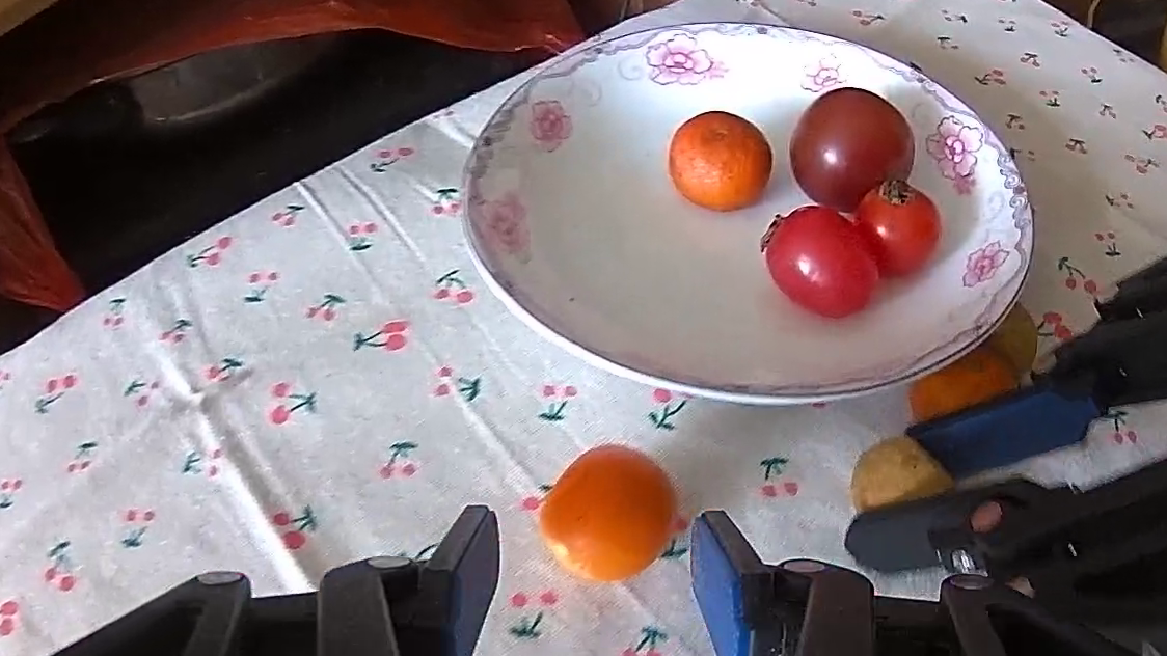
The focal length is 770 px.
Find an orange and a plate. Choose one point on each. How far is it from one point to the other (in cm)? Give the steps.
Orange: pixel (720, 153), depth ≈ 24.1 cm
Plate: pixel (650, 284), depth ≈ 23.9 cm
Difference in the image plane ≈ 4.9 cm
Depth difference = 24.1 − 23.9 = 0.2 cm
Total distance = √(difference in the image plane² + depth difference²) = √(4.9² + 0.2²) = 4.9 cm
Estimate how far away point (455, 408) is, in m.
0.22
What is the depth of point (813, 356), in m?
0.22
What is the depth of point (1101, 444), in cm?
19.6
